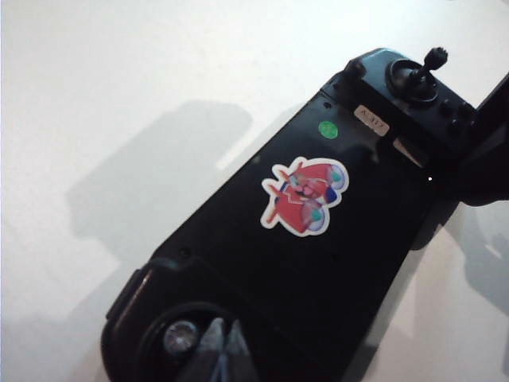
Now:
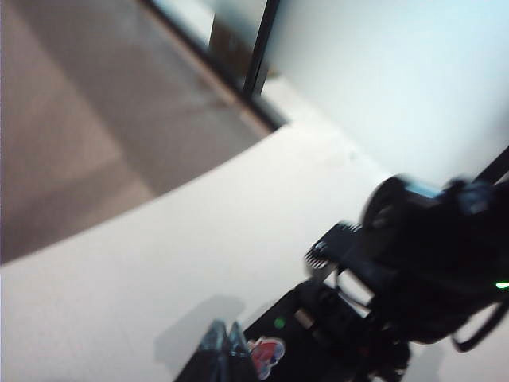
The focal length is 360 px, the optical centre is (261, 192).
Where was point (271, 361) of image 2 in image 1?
[327, 199]
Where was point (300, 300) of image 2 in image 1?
[362, 83]
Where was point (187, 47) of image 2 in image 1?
out of view
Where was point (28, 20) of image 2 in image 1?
out of view
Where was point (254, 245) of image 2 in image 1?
[243, 10]
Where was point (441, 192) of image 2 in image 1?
moved
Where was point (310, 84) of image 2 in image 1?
out of view
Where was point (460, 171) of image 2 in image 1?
out of view
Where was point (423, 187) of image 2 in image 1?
moved
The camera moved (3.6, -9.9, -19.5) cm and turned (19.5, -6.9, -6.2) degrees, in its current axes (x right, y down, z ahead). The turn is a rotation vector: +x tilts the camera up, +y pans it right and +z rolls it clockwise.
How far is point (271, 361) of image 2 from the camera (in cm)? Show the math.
Match in image 1: (327, 199)
Lens distortion: small
With the camera's turn undone = (327, 199) rotated by (-19.5, 6.9, 6.2) degrees = (372, 340)
Shift in x = 372 - 271 = 101 px
Pixels from centre = 372 - 261 = 111 px
Depth = (focal length × move right - pixels from centre × move ahead) / shift = (360 × 3.6 - 111 × (-19.5)) / 101 = (1296 - (-2164.5)) / 101 = 3460.5 / 101 = 34.3 cm
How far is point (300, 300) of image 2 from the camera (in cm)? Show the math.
Match in image 1: (362, 83)
Lens distortion: small
With the camera's turn undone = (362, 83) rotated by (-19.5, 6.9, 6.2) degrees = (411, 221)
Shift in x = 411 - 300 = 111 px
Pixels from centre = 411 - 261 = 150 px
Depth = (focal length × move right - pixels from centre × move ahead) / shift = (360 × 3.6 - 150 × (-19.5)) / 111 = (1296 - (-2925)) / 111 = 4221 / 111 = 38.0 cm
